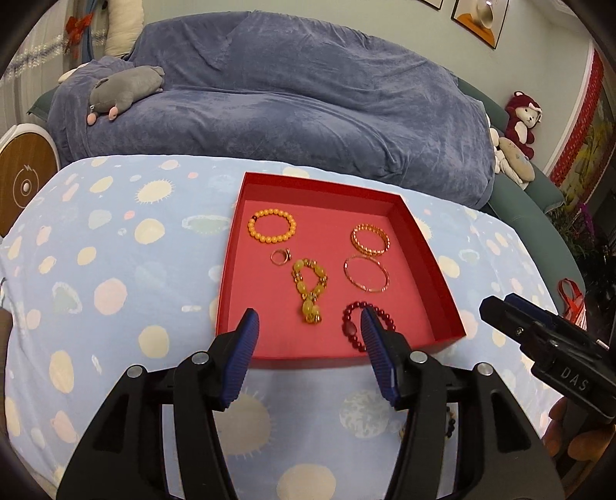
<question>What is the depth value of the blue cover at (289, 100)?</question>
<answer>87.9 cm.</answer>
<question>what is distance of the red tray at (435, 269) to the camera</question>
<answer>26.2 cm.</answer>
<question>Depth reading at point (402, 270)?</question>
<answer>31.1 cm.</answer>
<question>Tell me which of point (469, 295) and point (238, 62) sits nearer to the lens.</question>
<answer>Point (469, 295).</answer>
